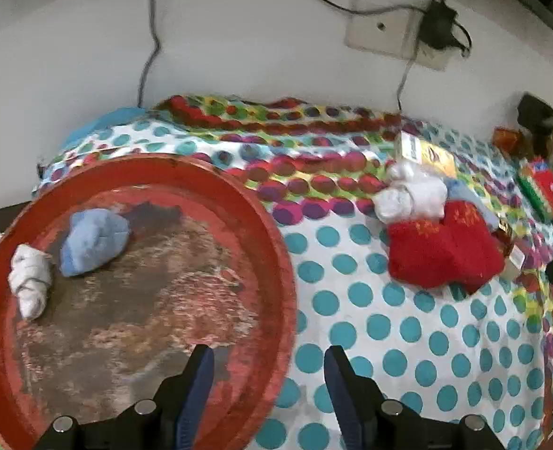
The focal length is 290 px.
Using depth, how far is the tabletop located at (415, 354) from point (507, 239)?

0.233 m.

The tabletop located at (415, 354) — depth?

0.216 m.

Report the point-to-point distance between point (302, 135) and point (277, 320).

0.261 m.

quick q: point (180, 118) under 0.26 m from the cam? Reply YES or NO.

NO.

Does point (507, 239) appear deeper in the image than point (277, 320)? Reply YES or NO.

YES.

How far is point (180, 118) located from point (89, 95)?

0.164 m.

